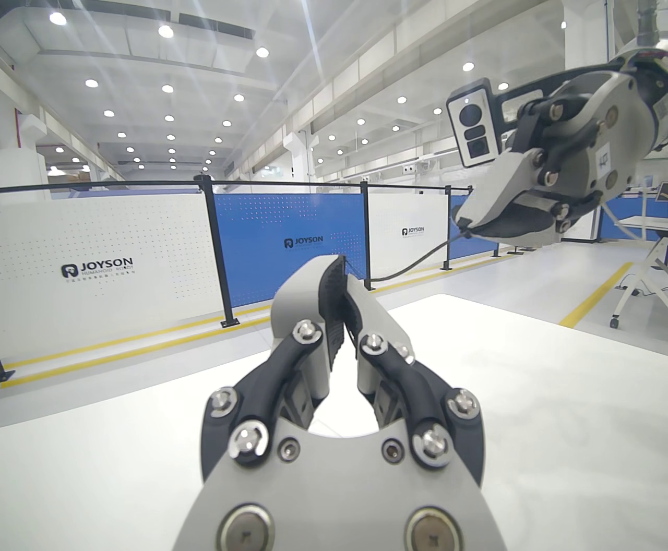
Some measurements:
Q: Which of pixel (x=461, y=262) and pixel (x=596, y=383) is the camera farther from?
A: pixel (x=461, y=262)
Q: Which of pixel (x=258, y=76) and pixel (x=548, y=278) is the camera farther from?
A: pixel (x=258, y=76)
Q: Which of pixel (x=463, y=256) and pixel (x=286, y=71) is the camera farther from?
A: pixel (x=286, y=71)
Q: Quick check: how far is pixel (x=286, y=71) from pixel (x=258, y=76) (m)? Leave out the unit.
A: 0.53
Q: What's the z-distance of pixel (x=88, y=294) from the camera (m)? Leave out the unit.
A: 1.57
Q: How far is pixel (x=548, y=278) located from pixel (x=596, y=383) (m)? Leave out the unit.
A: 3.00
